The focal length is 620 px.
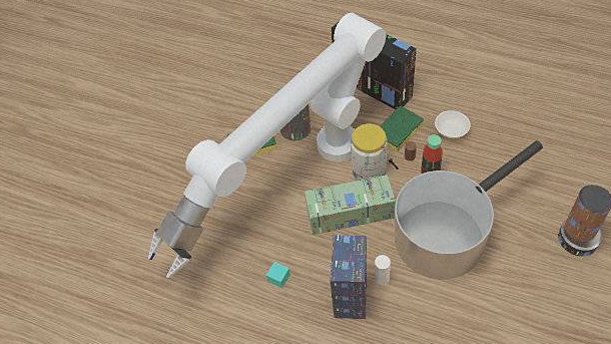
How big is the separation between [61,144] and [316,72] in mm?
722

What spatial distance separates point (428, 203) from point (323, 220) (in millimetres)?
249

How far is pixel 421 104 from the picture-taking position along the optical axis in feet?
5.152

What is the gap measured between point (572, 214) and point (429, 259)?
1.027 feet

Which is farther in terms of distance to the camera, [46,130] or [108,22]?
[108,22]

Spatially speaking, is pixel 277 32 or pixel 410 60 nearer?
pixel 410 60

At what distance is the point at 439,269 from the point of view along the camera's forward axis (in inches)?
48.93

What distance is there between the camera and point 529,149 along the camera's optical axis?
4.215 feet

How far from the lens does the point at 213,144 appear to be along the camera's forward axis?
3.863 ft

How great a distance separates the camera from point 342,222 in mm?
1349

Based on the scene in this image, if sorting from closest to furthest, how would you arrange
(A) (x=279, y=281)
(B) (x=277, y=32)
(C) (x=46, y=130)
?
(A) (x=279, y=281) < (C) (x=46, y=130) < (B) (x=277, y=32)

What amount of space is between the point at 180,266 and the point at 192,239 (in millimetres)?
54

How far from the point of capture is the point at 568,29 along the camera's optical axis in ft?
5.564

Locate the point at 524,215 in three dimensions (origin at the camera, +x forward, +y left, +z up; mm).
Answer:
(1353, -489, -97)

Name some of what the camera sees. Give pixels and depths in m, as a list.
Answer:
- pot (448, 219): 1.359 m
- cylinder (382, 270): 1.234 m
- box (349, 276): 1.123 m

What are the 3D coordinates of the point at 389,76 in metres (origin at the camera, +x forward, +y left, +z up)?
(1.491, -0.204, 0.232)

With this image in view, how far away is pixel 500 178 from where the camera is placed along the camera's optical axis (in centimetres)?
127.5

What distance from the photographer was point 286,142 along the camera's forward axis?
1.531m
